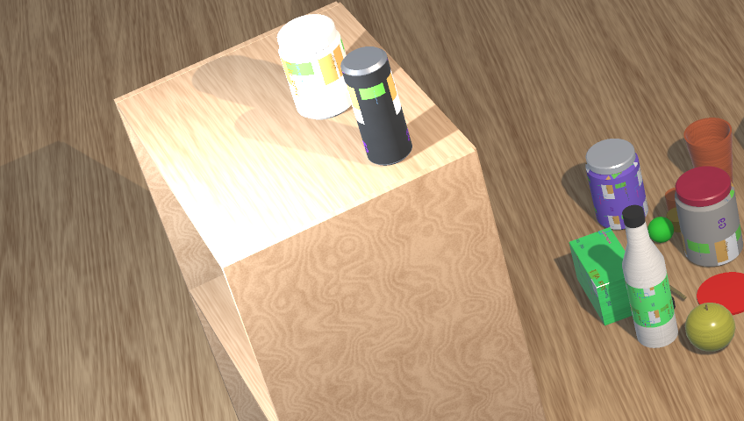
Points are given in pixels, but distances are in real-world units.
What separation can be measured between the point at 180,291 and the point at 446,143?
1.067 metres

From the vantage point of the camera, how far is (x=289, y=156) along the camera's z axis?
90.78 inches

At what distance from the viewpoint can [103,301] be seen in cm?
324.8

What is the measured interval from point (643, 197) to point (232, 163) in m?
0.942

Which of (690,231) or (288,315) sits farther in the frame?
(690,231)

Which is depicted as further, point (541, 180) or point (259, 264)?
point (541, 180)

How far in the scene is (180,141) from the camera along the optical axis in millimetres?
2385

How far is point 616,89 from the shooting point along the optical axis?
3372 millimetres

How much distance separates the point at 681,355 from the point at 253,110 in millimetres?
796

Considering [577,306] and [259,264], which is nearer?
[259,264]

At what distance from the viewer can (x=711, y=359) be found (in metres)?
2.805

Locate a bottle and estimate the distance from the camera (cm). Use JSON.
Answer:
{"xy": [647, 283], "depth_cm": 277.6}

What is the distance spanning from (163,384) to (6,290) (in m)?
0.434

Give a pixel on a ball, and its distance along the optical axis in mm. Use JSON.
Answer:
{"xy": [661, 229], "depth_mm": 3003}

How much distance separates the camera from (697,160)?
10.014 feet

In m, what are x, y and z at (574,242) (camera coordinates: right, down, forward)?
(0.303, 0.048, 2.959)

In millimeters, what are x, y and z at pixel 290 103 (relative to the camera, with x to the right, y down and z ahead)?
(-98, -130, 2393)

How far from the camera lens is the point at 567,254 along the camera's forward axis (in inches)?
120.49

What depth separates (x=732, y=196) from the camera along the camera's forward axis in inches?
114.07
